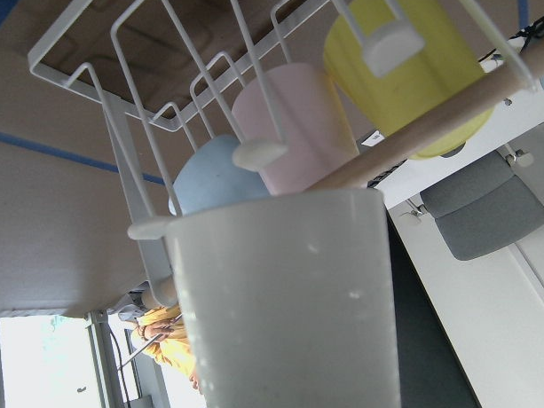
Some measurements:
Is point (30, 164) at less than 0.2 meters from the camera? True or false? False
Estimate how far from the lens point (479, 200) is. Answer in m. Approximately 1.992 meters
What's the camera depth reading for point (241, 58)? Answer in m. Approximately 0.338 meters
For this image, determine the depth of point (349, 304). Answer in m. Approximately 0.100 meters
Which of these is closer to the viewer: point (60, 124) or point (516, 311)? Point (60, 124)
